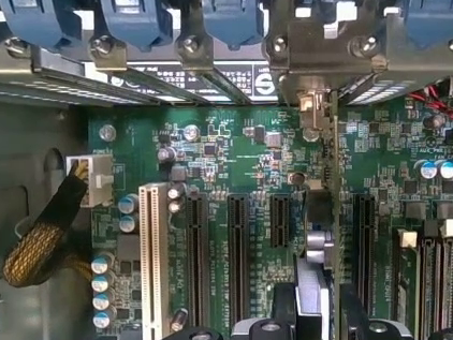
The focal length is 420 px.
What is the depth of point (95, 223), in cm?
21.1
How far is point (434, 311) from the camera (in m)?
0.209
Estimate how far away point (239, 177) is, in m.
0.209
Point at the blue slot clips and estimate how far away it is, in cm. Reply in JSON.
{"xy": [132, 15], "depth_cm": 8.4}
